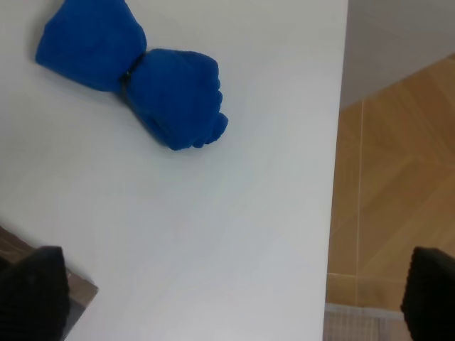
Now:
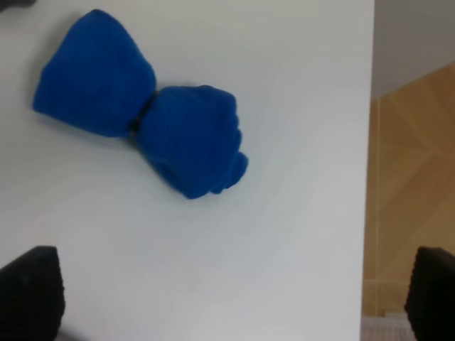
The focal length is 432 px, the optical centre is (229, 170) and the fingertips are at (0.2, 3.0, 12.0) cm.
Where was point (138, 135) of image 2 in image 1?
[129, 88]
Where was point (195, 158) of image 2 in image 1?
[179, 111]
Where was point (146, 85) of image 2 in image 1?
[137, 44]
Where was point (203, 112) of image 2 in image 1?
[188, 72]
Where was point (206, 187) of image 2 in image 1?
[188, 138]
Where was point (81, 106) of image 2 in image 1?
[78, 58]
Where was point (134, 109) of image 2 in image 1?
[125, 64]
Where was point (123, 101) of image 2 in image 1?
[115, 56]
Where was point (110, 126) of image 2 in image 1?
[102, 77]
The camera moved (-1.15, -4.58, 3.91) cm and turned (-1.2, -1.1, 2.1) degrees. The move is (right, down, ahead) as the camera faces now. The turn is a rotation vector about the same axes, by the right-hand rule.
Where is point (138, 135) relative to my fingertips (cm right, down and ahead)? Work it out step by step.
Same point in image 1: (129, 88)
Lens distortion: small
With the camera's turn undone = (129, 88) rotated by (1.2, 1.1, -2.1) degrees = (134, 83)
Shift in y = 83 - 135 = -52 px
Pixels from centre = 83 - 170 = -87 px
Depth = (focal length * move down - pixels from centre * move ahead) / shift = (432 * (-4.58) - (-87) * 3.91) / (-52) = (-1978.56 - (-340.17)) / (-52) = -1638.39 / (-52) = 31.5 cm
Right of the camera = (x - centre x) * depth / focal length = (138 - 229) * 31.5 / 432 = -6.6 cm
Down from the camera = (y - centre y) * depth / focal length = (135 - 170) * 31.5 / 432 = -2.6 cm
From the fingertips = (right, down, depth) - fingertips = (-6.6, -2.6, 31.5) - (0.2, 3.0, 12.0) = (-6.8, -5.6, 19.5) cm
Between the fingers? no
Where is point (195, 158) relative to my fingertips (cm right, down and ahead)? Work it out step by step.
Same point in image 1: (179, 111)
Lens distortion: small
With the camera's turn undone = (179, 111) rotated by (1.2, 1.1, -2.1) degrees = (185, 104)
Shift in y = 104 - 158 = -54 px
Pixels from centre = 104 - 170 = -66 px
Depth = (focal length * move down - pixels from centre * move ahead) / shift = (432 * (-4.58) - (-66) * 3.91) / (-54) = (-1978.56 - (-258.06)) / (-54) = -1720.5 / (-54) = 31.9 cm
Right of the camera = (x - centre x) * depth / focal length = (195 - 229) * 31.9 / 432 = -2.5 cm
Down from the camera = (y - centre y) * depth / focal length = (158 - 170) * 31.9 / 432 = -0.9 cm
From the fingertips = (right, down, depth) - fingertips = (-2.5, -0.9, 31.9) - (0.2, 3.0, 12.0) = (-2.7, -3.9, 19.9) cm
Between the fingers? no
